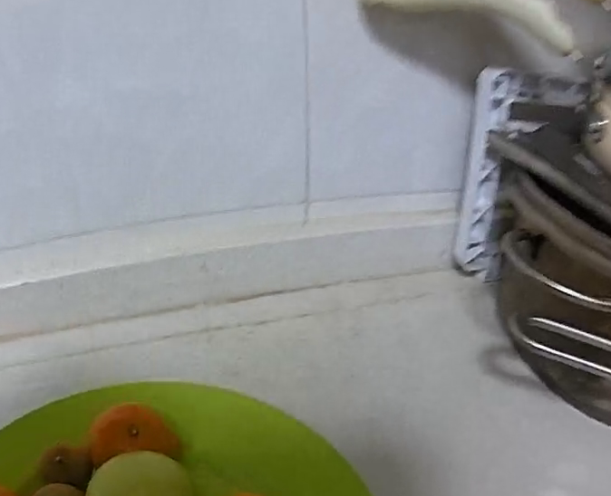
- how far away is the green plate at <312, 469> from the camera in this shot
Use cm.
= 24.9
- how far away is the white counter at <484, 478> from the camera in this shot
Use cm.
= 27.2
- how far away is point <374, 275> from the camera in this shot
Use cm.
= 43.1
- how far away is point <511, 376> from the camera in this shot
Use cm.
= 34.6
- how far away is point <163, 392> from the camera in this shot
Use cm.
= 28.3
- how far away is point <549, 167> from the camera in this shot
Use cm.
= 32.1
